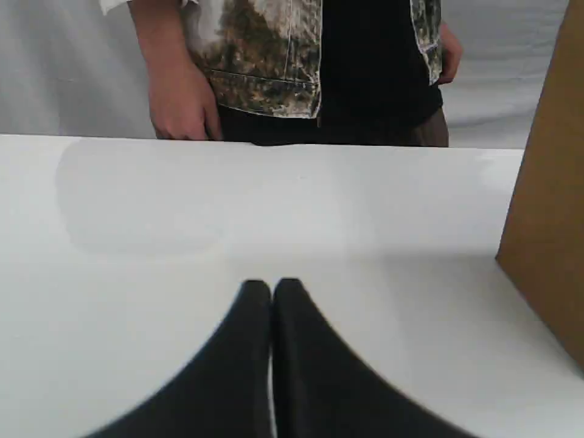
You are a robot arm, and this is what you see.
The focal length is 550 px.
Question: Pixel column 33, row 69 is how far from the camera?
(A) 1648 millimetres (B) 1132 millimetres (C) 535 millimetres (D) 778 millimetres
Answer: B

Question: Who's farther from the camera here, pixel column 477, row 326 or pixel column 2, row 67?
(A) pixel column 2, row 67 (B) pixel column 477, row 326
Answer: A

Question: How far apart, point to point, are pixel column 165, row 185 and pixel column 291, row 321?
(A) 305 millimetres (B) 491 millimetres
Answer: B

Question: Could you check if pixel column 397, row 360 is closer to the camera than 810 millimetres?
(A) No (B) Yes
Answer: B

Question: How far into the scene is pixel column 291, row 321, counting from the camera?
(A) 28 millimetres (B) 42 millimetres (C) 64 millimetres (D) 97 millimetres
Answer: D

